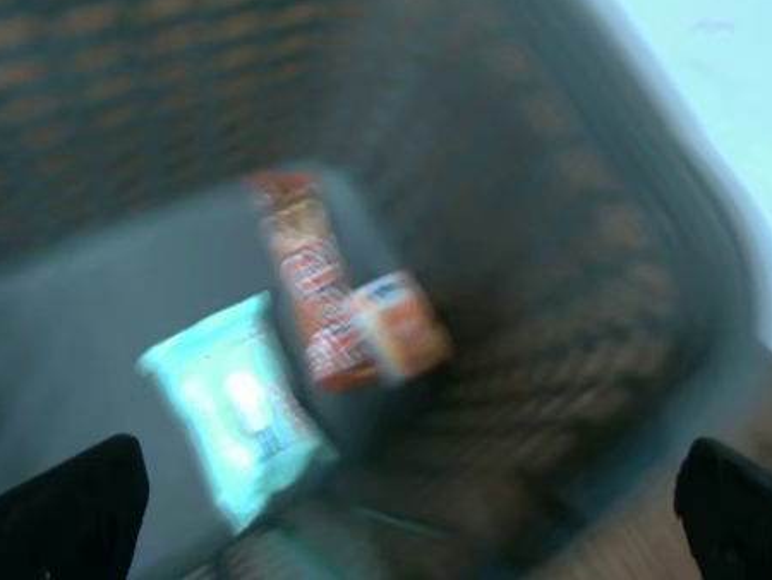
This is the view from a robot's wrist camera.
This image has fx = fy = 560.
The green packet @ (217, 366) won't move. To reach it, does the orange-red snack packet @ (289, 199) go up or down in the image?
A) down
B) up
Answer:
A
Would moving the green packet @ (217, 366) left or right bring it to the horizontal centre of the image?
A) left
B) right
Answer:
B
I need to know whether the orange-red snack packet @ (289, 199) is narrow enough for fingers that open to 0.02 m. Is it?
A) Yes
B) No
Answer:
B
